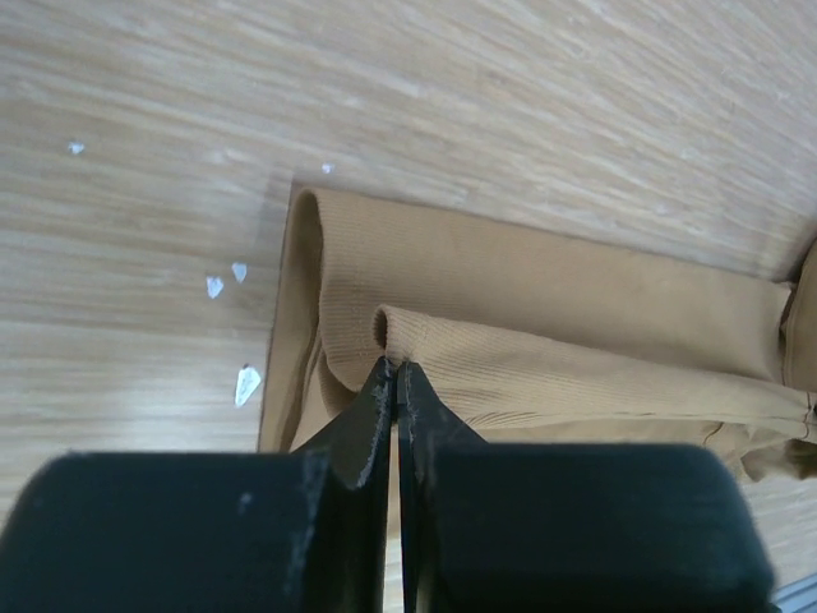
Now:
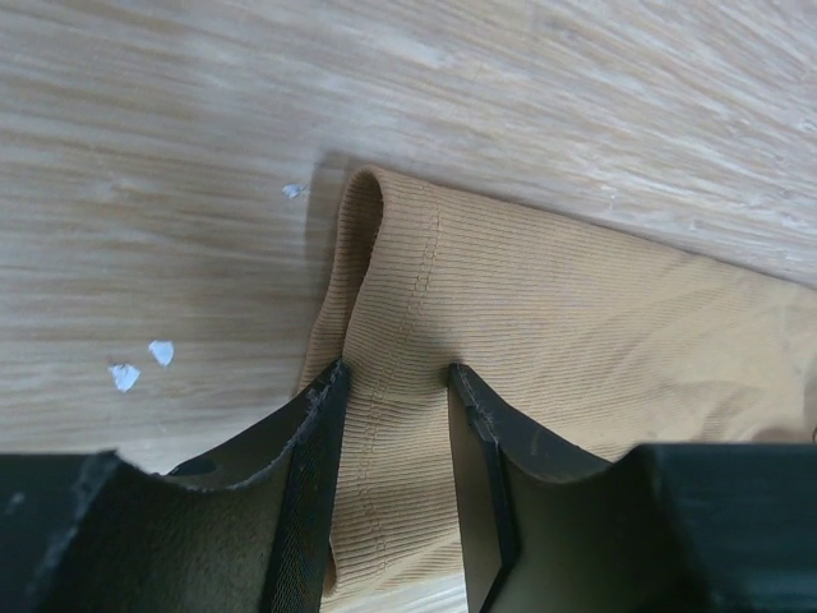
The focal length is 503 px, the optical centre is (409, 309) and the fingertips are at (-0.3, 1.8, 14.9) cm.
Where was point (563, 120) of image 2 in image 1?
[503, 138]
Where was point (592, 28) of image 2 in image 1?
[517, 79]
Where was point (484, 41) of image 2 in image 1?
[446, 83]
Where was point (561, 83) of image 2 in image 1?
[499, 112]
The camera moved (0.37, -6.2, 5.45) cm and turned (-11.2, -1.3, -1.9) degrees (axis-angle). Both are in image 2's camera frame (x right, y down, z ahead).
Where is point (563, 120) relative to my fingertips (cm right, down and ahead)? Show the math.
Same point in image 1: (503, 138)
Lens distortion: small
Without the rotation = (503, 138) rotated by (11.2, 1.3, 1.9) degrees = (532, 22)
Disparity in y = 22 - 120 = -98 px
Pixels from centre = 22 - 309 = -287 px
Depth = (focal length * move down - pixels from centre * move ahead) / disparity = (503 * (-6.2) - (-287) * 5.45) / (-98) = (-3118.6 - (-1564.15)) / (-98) = -1554.45 / (-98) = 15.9 cm
Right of the camera = (x - centre x) * depth / focal length = (563 - 409) * 15.9 / 503 = 4.9 cm
Down from the camera = (y - centre y) * depth / focal length = (120 - 309) * 15.9 / 503 = -6.0 cm
From the fingertips = (right, down, depth) - fingertips = (4.9, -6.0, 15.9) - (-0.3, 1.8, 14.9) = (5.2, -7.8, 1.0) cm
If I closed now, would that point be between the fingertips? no
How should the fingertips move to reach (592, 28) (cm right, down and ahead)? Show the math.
Same point in image 1: (517, 79)
Lens distortion: small
Without the rotation = (517, 79) rotated by (11.2, 1.3, 1.9) degrees = (553, -51)
Disparity in y = -51 - 28 = -79 px
Pixels from centre = -51 - 309 = -360 px
Depth = (focal length * move down - pixels from centre * move ahead) / disparity = (503 * (-6.2) - (-360) * 5.45) / (-79) = (-3118.6 - (-1962)) / (-79) = -1156.6 / (-79) = 14.6 cm
Right of the camera = (x - centre x) * depth / focal length = (592 - 409) * 14.6 / 503 = 5.3 cm
Down from the camera = (y - centre y) * depth / focal length = (28 - 309) * 14.6 / 503 = -8.2 cm
From the fingertips = (right, down, depth) - fingertips = (5.3, -8.2, 14.6) - (-0.3, 1.8, 14.9) = (5.6, -10.0, -0.3) cm
If I closed now, would that point be between the fingertips? no
